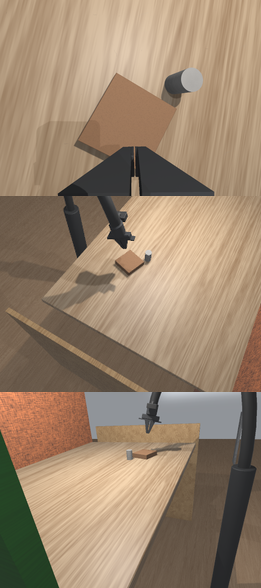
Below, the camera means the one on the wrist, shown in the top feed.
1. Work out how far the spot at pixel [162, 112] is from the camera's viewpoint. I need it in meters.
0.245 meters.
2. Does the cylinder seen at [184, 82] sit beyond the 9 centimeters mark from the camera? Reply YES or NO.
YES.
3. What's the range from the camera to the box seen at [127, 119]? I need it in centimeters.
23.3 centimeters.
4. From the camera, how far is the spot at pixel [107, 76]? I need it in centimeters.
25.6 centimeters.
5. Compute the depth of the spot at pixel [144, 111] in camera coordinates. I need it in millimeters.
239 millimeters.
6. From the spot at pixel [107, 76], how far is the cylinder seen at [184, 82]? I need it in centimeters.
11.3 centimeters.
